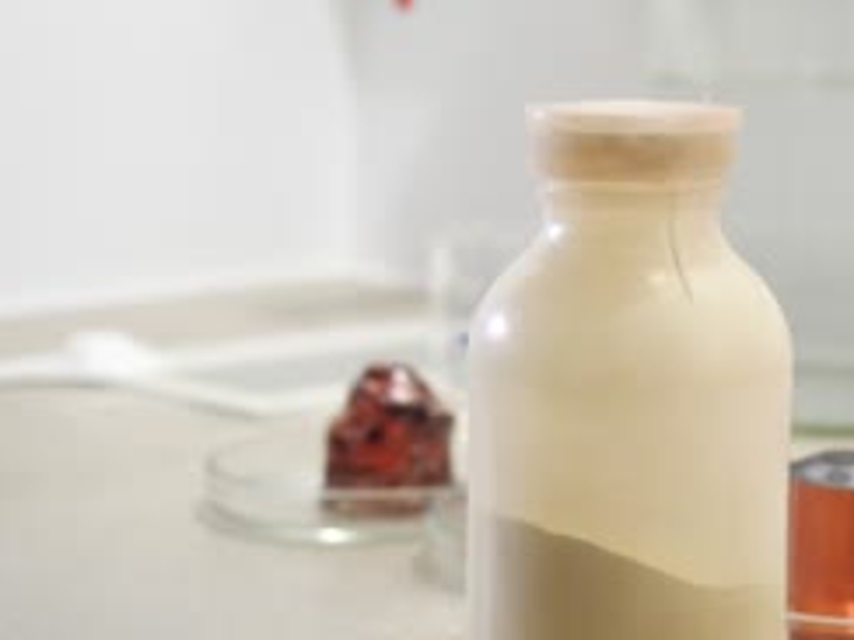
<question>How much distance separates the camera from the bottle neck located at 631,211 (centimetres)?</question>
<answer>Around 92.7 cm.</answer>
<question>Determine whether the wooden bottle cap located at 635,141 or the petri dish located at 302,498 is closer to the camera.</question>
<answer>The wooden bottle cap, I think.</answer>
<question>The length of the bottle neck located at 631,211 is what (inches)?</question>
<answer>Probably 1.8 in.</answer>
